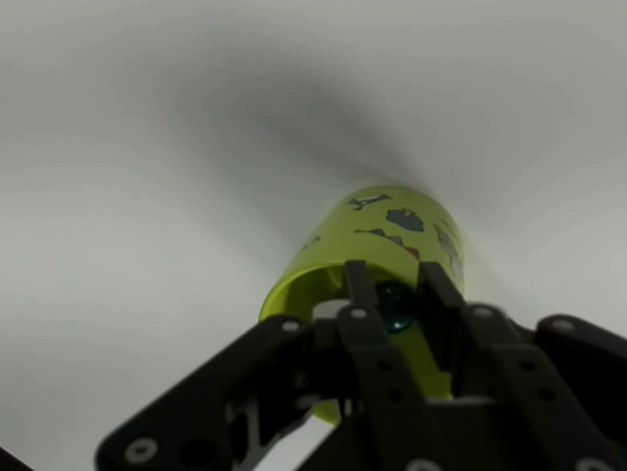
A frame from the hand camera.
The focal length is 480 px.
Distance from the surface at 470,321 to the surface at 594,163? Approx. 15.1cm.
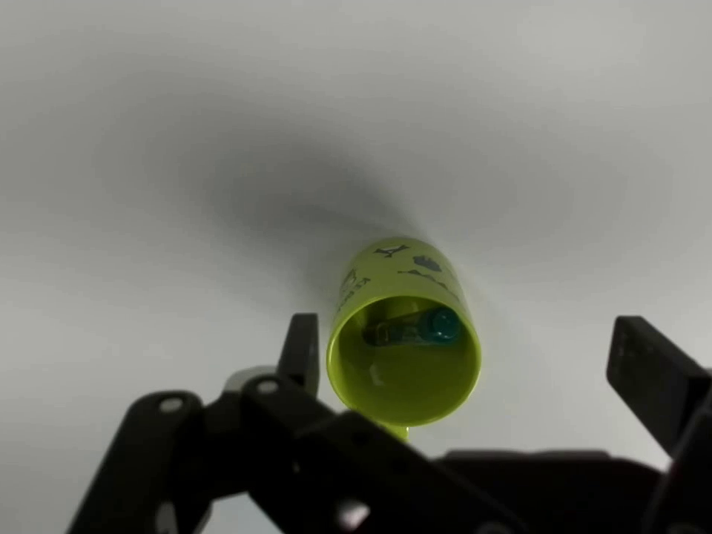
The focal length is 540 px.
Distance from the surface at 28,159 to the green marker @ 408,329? Approx. 27.5cm.
